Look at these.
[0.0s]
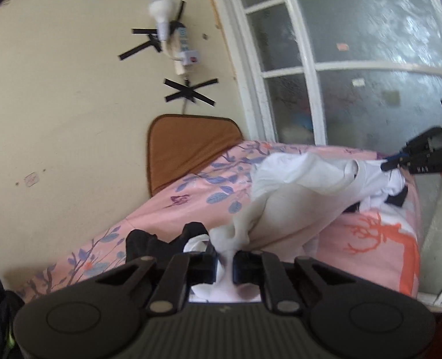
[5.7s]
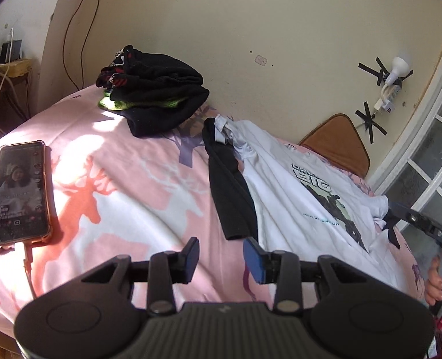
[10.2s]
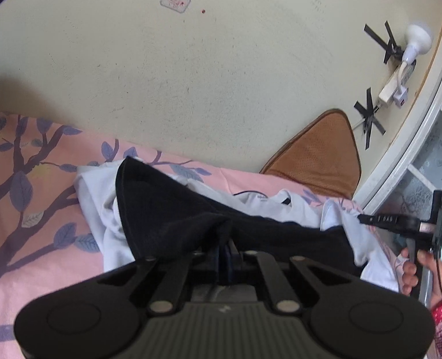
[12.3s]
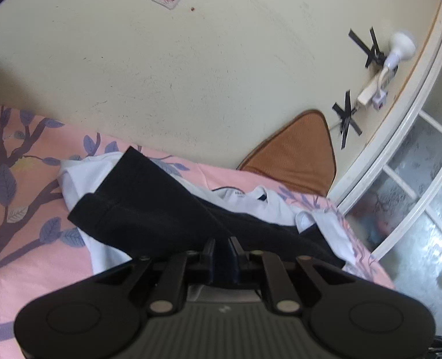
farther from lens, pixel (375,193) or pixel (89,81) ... Pixel (375,193).
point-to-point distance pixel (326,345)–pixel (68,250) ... 16.4 cm.
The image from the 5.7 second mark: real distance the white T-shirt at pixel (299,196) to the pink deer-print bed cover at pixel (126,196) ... 30.9 cm.
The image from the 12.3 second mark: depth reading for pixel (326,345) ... 3.7 cm.
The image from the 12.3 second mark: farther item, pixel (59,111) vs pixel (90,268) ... Pixel (59,111).
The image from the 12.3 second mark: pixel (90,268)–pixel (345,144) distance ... 68.2 cm.
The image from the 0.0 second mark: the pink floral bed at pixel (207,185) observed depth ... 51.0 cm.
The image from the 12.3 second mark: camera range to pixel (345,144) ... 57.6 cm.
